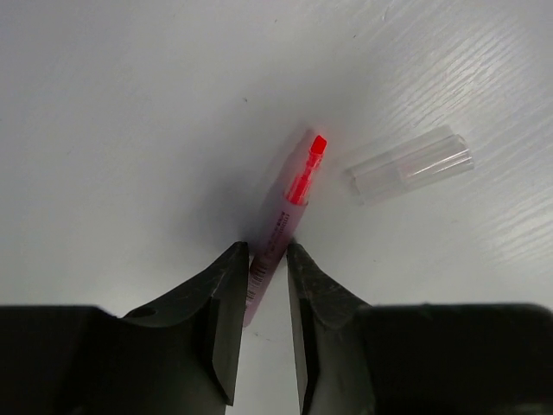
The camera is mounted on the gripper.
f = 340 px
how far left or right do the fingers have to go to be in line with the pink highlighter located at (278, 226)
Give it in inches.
right 0.2
